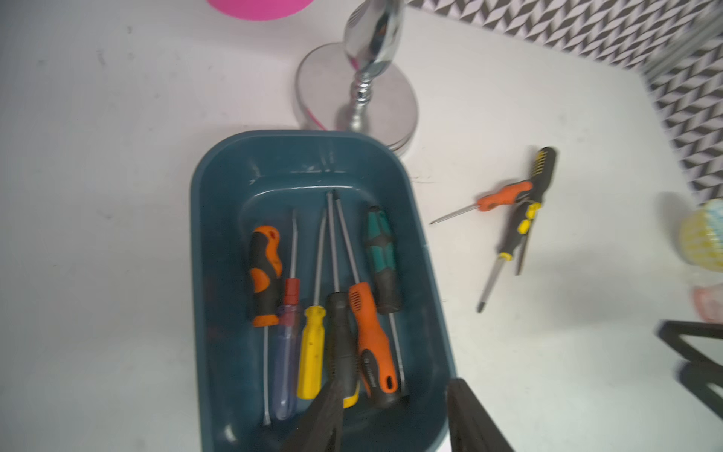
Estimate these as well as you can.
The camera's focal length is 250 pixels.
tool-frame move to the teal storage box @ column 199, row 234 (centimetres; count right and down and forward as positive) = -11.7, -1.7, 8.5
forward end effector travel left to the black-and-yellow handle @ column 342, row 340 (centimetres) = 9.3
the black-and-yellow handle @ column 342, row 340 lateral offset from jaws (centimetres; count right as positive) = -3.3
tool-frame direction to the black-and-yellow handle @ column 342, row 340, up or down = down
